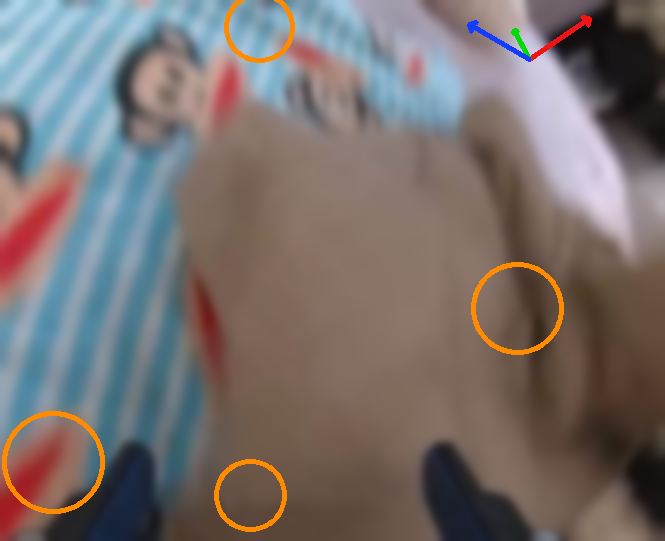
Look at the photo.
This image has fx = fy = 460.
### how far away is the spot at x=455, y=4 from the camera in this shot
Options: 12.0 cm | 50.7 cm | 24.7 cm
50.7 cm

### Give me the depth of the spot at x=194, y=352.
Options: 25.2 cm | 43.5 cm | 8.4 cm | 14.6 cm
14.6 cm

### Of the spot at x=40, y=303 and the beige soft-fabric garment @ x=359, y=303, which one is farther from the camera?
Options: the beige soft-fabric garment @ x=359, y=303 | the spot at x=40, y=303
the beige soft-fabric garment @ x=359, y=303

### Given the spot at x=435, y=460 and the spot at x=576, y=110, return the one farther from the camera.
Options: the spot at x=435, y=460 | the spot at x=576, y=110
the spot at x=576, y=110

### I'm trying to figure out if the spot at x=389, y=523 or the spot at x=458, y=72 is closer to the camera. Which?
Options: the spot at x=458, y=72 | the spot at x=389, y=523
the spot at x=389, y=523

